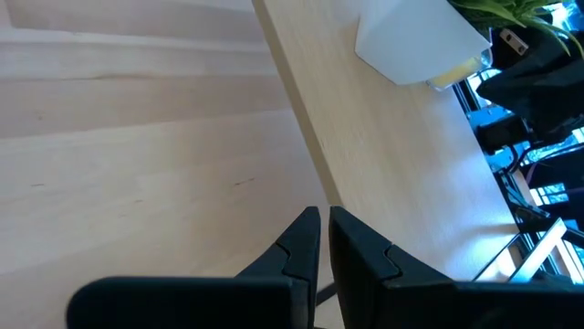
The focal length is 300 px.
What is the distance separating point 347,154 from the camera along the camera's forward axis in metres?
0.186

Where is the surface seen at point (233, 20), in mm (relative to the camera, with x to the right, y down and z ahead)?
(-76, -180, 361)

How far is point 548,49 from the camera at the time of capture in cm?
25.1

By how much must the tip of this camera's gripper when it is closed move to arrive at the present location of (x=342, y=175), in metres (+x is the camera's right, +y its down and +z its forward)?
(0.019, -0.015, 0.069)

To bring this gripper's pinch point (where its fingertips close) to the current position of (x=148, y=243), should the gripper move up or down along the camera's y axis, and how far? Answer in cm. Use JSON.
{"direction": "down", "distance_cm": 4.3}

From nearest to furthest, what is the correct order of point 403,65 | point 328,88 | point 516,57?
point 328,88 → point 403,65 → point 516,57

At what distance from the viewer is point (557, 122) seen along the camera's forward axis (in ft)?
0.829

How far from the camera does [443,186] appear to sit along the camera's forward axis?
0.234m

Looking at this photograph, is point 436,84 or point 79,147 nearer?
point 79,147

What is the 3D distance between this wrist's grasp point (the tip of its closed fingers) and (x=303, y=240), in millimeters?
35

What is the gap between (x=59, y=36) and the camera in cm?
25.1

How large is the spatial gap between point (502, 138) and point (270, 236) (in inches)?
19.69

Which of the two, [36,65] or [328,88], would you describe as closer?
[328,88]

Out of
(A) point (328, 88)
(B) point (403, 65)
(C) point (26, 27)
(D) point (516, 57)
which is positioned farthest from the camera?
(D) point (516, 57)

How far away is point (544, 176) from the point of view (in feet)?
2.711

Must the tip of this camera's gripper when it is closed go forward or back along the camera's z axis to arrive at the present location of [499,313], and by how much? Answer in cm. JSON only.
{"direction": "back", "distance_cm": 7.4}

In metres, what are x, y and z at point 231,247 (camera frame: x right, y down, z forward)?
(-0.059, 0.074, 0.275)

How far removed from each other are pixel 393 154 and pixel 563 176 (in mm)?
873

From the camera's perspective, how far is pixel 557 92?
0.240 m

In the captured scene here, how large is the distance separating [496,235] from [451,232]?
2.66 inches

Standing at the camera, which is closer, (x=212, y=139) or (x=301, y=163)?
(x=212, y=139)

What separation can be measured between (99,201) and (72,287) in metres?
0.063

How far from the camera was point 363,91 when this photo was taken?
21.7cm

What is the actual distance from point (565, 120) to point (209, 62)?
1.118 ft

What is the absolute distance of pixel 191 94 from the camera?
0.301 m

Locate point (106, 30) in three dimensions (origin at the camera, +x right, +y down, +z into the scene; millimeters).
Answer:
(-177, -128, 274)

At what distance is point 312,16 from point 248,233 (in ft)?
0.648
